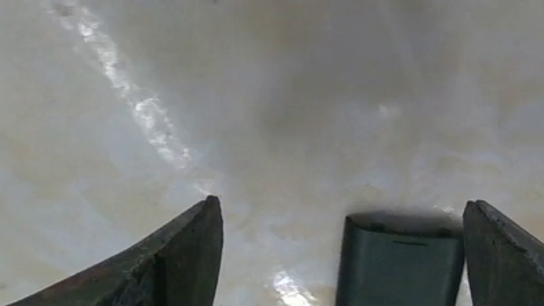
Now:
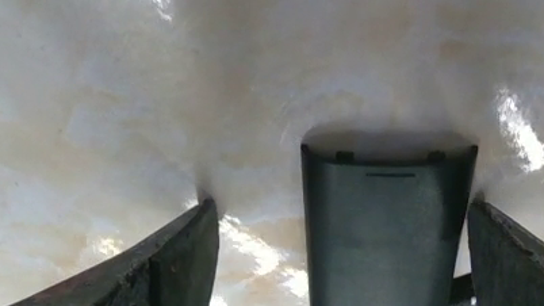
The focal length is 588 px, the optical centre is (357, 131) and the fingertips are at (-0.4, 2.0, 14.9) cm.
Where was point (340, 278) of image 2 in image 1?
out of view
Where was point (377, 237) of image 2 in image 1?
[393, 295]
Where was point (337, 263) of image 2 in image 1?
out of view
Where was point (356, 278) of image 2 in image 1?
out of view
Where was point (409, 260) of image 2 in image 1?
out of view
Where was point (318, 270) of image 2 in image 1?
out of view
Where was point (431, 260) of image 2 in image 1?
out of view
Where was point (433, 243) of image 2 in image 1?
[436, 305]
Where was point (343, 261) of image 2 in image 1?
out of view
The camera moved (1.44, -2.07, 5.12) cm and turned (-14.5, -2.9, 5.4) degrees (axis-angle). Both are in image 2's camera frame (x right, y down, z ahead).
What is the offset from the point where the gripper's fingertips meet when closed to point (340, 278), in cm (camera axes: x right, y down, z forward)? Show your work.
Match in image 1: out of view, so can't triangulate
Estimated depth ≈ 15.3 cm
Right of the camera = (x − centre x) × depth ÷ focal length = (340 − 357) × 15.3 ÷ 588 = -0.4 cm
Down from the camera = (y − centre y) × depth ÷ focal length = (278 − 131) × 15.3 ÷ 588 = 3.8 cm
Offset = (right, down, depth) − fingertips = (-0.4, 3.8, 15.3) − (-0.4, 2.0, 14.9) = (0.0, 1.8, 0.4) cm
Between the fingers? maybe
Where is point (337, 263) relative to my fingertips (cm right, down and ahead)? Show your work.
Match in image 1: out of view, so can't triangulate
Estimated depth ≈ 15.0 cm
Right of the camera = (x − centre x) × depth ÷ focal length = (337 − 357) × 15.0 ÷ 588 = -0.5 cm
Down from the camera = (y − centre y) × depth ÷ focal length = (263 − 131) × 15.0 ÷ 588 = 3.4 cm
Offset = (right, down, depth) − fingertips = (-0.5, 3.4, 15.0) − (-0.4, 2.0, 14.9) = (-0.1, 1.4, 0.1) cm
Between the fingers? yes
